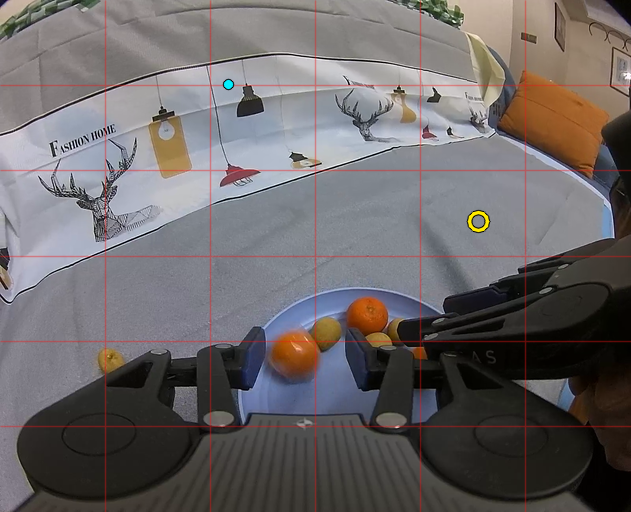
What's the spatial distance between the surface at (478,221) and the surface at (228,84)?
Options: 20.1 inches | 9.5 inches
20.1 inches

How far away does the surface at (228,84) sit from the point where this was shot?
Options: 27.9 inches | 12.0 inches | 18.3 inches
18.3 inches

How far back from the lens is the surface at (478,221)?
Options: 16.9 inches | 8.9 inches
16.9 inches

